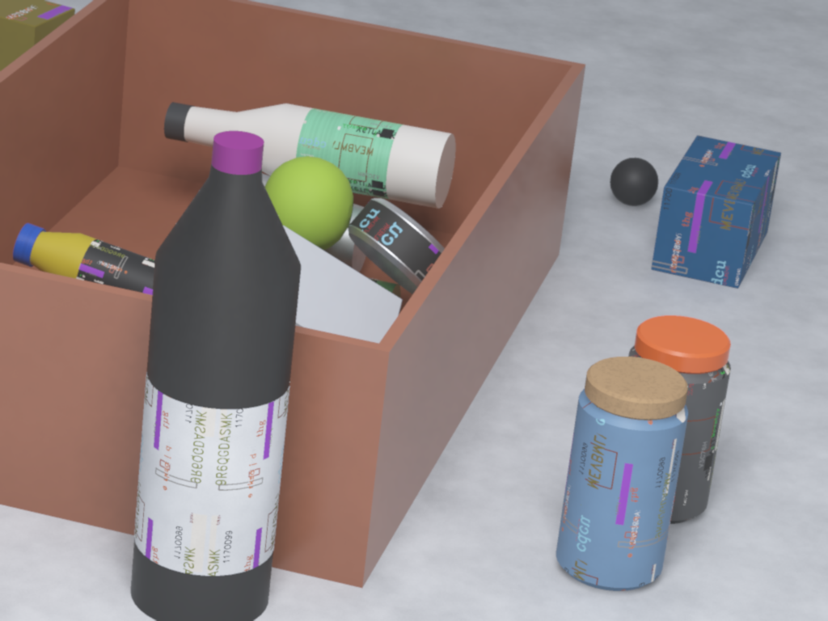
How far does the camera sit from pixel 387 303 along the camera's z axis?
201.4cm

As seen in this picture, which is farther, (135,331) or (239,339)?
(135,331)

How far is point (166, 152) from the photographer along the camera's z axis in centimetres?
236.9

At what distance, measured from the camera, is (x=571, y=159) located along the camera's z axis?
227.9cm

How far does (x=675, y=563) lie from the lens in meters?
1.86

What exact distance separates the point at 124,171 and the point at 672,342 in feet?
2.22

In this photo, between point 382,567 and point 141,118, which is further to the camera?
point 141,118

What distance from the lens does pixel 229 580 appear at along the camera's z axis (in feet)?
5.60

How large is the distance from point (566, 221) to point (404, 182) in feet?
0.86

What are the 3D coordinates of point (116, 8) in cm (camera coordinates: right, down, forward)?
(-24.7, -25.1, 229.7)

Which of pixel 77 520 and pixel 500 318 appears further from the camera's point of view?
pixel 500 318

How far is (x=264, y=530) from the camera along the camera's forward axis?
1.71m

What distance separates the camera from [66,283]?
1758 millimetres

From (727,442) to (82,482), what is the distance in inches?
19.70

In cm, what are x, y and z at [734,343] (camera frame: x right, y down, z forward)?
(25.5, 2.6, 219.6)

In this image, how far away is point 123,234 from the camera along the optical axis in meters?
2.25

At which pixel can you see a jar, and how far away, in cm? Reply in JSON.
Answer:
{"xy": [623, 473], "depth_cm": 177.5}

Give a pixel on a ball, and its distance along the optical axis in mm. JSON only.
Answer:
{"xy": [634, 181], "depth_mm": 2411}

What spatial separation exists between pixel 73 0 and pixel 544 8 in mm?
499
